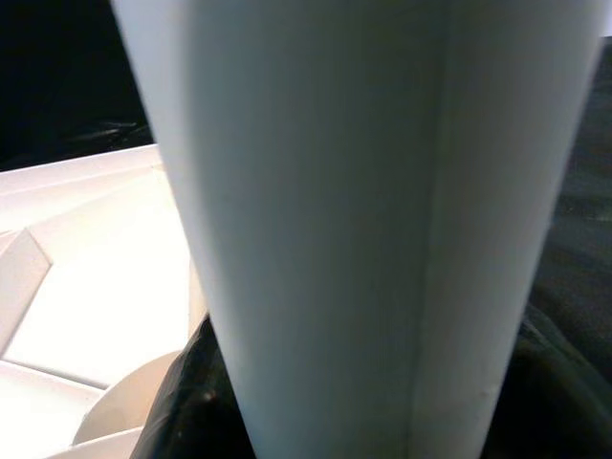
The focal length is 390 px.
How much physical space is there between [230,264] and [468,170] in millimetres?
32

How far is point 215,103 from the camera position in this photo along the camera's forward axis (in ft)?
0.142

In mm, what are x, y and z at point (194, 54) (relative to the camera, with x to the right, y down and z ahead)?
(-12, -19, 42)

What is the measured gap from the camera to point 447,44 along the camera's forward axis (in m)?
0.038

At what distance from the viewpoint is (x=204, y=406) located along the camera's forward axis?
0.058 meters

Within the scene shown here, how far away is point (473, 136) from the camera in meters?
0.044

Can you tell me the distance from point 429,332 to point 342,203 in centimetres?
2.3

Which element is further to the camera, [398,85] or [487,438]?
[487,438]

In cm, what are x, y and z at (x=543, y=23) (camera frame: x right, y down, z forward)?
(2.9, -2.5, 4.7)

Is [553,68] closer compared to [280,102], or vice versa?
[280,102]

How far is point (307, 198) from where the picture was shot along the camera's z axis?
4.5cm

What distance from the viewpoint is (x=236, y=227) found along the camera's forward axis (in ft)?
0.161

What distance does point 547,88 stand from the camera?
6.8cm

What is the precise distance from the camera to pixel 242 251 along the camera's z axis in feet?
0.165

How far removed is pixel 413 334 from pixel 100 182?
26.9cm

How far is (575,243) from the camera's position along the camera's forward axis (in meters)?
0.238

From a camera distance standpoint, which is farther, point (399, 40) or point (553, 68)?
point (553, 68)

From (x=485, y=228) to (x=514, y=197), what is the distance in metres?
0.020

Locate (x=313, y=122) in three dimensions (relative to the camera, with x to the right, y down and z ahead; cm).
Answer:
(0.1, -1.1, 4.1)
